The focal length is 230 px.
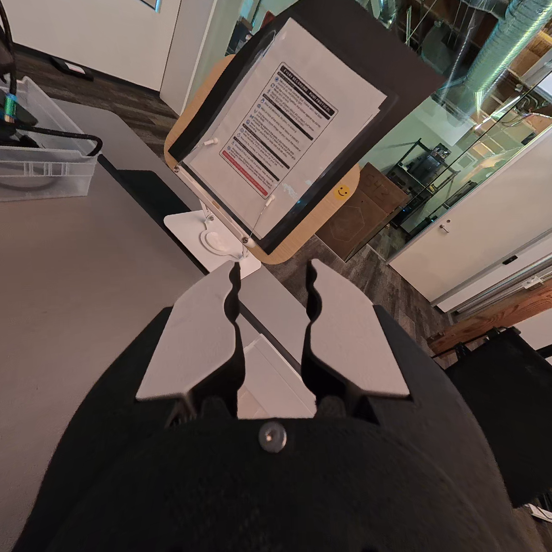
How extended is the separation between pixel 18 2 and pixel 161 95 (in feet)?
4.314

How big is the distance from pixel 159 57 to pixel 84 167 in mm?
3416

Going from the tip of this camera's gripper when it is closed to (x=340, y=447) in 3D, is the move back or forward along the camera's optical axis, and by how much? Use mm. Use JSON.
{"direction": "back", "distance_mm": 96}

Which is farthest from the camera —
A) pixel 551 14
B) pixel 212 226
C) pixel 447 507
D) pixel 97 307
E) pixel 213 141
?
pixel 551 14

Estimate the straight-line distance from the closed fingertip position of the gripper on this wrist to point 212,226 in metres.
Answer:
0.503

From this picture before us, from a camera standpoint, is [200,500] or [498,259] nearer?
[200,500]

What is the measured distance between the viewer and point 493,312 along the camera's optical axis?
2252 millimetres

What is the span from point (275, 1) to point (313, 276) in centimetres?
501.2

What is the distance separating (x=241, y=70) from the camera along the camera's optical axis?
1.310 ft

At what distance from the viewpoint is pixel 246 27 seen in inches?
106.89

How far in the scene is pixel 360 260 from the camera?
3.218 m

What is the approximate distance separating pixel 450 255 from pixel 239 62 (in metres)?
3.978

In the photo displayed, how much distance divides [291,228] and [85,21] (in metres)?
3.241

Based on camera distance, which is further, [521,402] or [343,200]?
[521,402]

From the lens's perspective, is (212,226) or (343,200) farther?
(212,226)

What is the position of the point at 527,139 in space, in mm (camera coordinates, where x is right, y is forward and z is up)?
(3449, 3180, 1873)

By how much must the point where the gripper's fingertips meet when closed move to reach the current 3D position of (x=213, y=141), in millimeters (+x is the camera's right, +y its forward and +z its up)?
(-112, 277, 238)

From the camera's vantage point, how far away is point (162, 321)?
86mm

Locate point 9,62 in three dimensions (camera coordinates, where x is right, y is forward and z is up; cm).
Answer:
(-31.6, 27.4, 25.3)

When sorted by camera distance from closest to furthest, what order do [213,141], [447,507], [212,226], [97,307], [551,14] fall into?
[447,507], [97,307], [213,141], [212,226], [551,14]

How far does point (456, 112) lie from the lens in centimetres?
473.2

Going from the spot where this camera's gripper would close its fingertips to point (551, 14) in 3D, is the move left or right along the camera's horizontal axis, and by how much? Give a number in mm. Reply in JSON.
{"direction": "right", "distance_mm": 2825}

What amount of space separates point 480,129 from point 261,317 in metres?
6.098

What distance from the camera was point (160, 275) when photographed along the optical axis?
436mm

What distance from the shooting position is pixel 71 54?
7.047 feet

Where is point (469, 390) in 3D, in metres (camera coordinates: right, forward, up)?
(0.539, 0.646, -0.320)

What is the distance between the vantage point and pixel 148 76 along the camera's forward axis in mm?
2734
